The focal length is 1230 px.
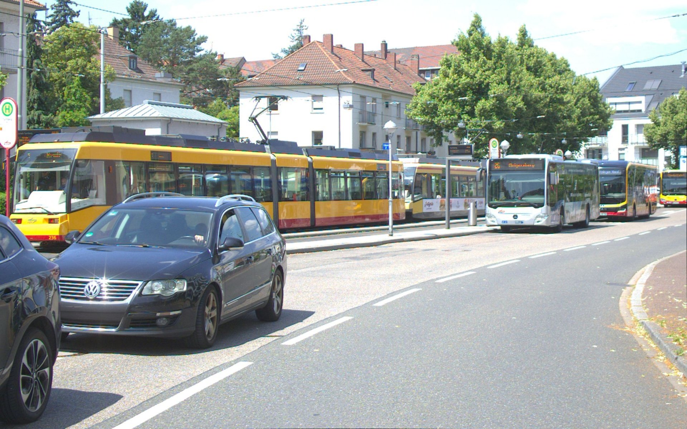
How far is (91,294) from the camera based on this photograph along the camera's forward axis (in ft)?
37.3

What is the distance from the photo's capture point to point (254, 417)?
8.43 metres

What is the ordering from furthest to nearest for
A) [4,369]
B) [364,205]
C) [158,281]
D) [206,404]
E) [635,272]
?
1. [364,205]
2. [635,272]
3. [158,281]
4. [206,404]
5. [4,369]

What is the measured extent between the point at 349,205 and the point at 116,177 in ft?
56.6

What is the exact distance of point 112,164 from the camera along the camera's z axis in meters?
33.8

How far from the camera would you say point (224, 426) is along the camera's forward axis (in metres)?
8.01

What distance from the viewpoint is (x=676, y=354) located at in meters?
11.8

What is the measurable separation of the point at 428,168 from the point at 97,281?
164 ft

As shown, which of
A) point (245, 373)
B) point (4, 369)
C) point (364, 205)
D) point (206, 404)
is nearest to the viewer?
point (4, 369)

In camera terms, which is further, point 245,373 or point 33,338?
point 245,373

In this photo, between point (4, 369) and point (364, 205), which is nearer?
point (4, 369)

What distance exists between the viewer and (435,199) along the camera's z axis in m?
61.1

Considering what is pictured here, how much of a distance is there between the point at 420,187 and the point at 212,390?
52454 mm

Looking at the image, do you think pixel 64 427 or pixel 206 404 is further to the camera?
pixel 206 404

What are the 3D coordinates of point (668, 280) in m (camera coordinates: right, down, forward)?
(6.05, 1.30, 22.68)

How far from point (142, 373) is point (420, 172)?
51.8 meters

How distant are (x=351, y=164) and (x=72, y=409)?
41.7 m

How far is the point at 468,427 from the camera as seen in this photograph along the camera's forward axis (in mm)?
8073

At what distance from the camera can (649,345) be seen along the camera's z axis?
12959 millimetres

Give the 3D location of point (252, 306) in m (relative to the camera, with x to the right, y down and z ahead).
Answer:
(-0.96, 1.03, 13.20)

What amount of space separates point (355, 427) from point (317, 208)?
127 ft

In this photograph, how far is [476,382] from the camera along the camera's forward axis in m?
10.1

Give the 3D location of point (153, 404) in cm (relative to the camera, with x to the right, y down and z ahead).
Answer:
(-134, 138, 875)
